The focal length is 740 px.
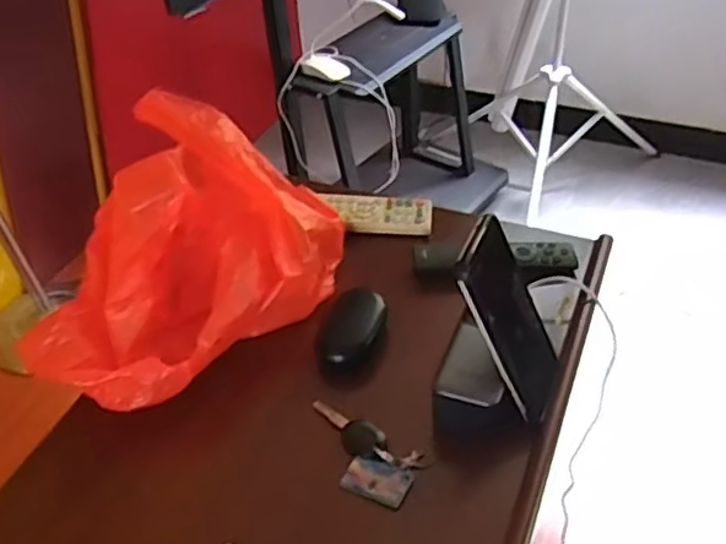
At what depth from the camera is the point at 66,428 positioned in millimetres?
616

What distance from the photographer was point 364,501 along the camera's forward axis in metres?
0.553

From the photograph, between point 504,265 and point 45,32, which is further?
point 45,32

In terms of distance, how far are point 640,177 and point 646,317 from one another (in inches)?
28.81

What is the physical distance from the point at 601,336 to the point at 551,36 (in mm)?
880

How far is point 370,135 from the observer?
2170mm

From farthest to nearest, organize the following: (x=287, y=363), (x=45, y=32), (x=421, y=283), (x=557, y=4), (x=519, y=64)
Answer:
(x=519, y=64) > (x=557, y=4) > (x=45, y=32) > (x=421, y=283) > (x=287, y=363)

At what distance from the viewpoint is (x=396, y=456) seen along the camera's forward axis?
1.891 ft

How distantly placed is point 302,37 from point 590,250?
6.736ft

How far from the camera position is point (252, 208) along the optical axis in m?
0.693

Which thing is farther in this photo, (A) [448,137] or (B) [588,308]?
(A) [448,137]

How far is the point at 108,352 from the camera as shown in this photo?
0.611 metres

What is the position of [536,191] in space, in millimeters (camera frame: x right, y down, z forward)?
(488, -226, 2066)

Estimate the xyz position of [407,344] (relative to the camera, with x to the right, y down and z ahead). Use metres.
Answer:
(0.040, 0.065, 0.665)

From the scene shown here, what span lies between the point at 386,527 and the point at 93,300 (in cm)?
30.1

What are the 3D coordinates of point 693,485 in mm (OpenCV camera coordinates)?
(777, 504, 1710)

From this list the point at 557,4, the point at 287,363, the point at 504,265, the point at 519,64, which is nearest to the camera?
the point at 504,265

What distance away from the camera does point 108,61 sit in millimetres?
1814

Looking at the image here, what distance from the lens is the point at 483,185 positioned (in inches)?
92.38

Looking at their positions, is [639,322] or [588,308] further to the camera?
[639,322]

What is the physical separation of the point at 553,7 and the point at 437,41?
37.5 cm

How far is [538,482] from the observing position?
1.817 feet

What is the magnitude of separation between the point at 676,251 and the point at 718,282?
0.434ft
